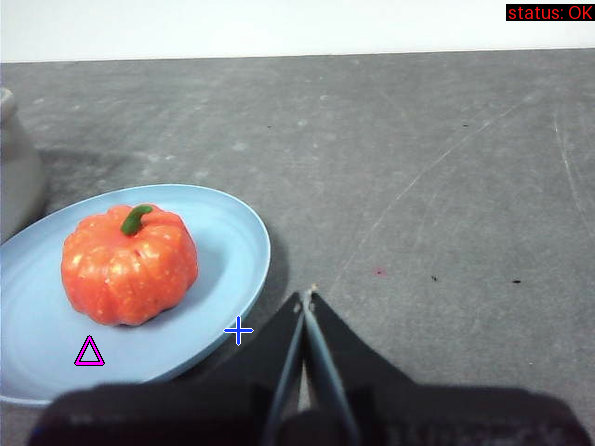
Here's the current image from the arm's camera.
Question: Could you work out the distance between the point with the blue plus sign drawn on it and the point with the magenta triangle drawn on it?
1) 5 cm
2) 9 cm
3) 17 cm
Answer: 2) 9 cm

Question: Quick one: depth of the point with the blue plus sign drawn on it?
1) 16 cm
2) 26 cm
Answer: 2) 26 cm

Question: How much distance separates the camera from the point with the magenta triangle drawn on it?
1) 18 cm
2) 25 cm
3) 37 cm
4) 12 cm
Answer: 2) 25 cm

